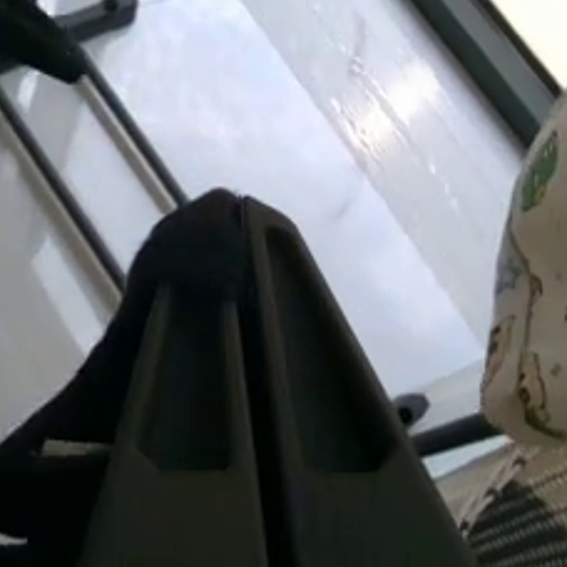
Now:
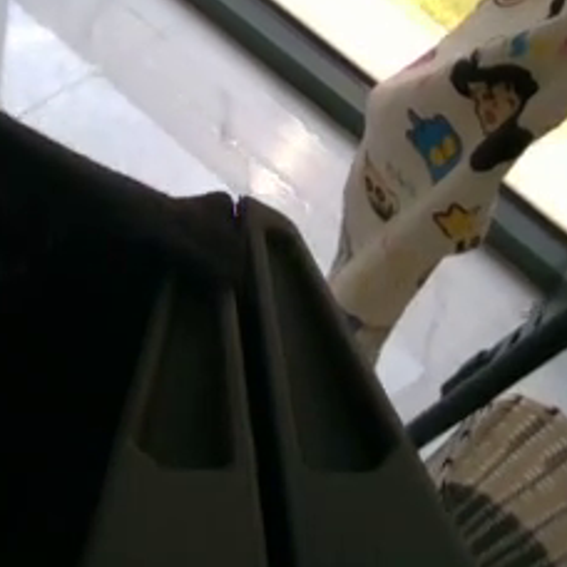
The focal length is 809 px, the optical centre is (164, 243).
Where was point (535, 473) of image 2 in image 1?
out of view
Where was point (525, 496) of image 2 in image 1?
out of view
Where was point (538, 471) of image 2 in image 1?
out of view
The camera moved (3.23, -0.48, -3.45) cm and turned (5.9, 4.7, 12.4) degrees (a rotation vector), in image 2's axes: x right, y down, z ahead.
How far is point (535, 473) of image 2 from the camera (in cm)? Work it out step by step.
In image 1: out of view, so can't triangulate
Depth by eye ≈ 82.2 cm
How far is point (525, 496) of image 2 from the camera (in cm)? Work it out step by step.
In image 1: out of view, so can't triangulate
Depth by eye ≈ 83.8 cm
